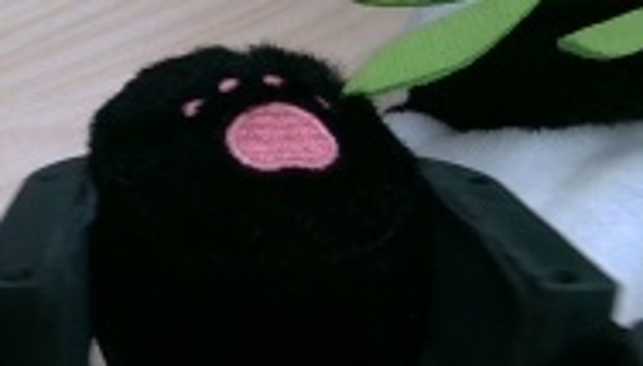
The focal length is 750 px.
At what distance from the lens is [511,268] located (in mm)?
82

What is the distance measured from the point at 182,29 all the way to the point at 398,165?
171 mm

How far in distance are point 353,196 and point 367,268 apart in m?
0.01

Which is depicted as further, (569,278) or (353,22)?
(353,22)

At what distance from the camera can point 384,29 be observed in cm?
29.0

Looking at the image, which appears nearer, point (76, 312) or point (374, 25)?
point (76, 312)

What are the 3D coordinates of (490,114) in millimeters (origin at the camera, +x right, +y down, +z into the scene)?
(36, -15, 171)

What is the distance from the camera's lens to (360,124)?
106 mm

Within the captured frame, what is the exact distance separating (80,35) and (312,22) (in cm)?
8.8

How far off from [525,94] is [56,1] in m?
0.16

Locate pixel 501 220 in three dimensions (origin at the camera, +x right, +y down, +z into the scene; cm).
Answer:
(2.1, 0.4, 9.3)

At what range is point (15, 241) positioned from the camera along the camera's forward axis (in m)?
0.08

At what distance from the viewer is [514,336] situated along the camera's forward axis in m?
0.08

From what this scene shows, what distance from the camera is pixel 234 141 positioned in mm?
97

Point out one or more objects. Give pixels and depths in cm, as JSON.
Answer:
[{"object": "black paw", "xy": [261, 285], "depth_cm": 8.3}]

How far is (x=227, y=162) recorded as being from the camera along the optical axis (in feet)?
0.31

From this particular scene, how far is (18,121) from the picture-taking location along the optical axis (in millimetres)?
207
